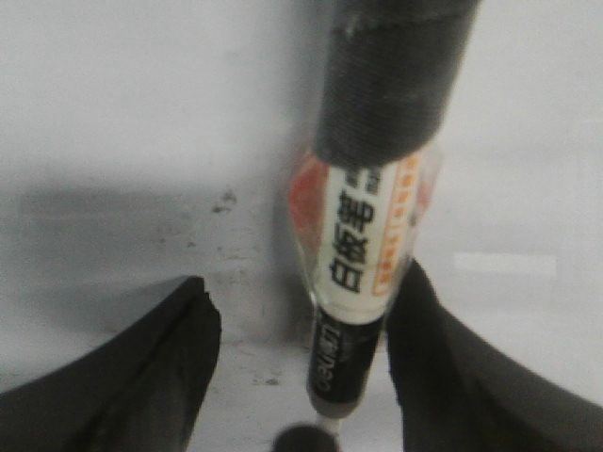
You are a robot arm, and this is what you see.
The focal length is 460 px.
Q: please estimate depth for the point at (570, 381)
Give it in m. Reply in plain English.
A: From where the picture was taken, the point at (570, 381) is about 0.141 m away.
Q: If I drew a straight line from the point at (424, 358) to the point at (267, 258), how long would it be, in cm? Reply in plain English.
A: The distance separating the point at (424, 358) and the point at (267, 258) is roughly 4.6 cm.
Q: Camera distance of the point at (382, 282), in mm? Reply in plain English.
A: From the viewpoint of this photo, the point at (382, 282) is 88 mm away.
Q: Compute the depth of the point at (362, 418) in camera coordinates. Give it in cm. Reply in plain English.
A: Looking through the camera, the point at (362, 418) is about 15.5 cm away.
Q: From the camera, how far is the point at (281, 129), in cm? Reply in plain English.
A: The point at (281, 129) appears at a camera distance of 9.9 cm.
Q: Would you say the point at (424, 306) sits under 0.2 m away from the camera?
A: Yes.
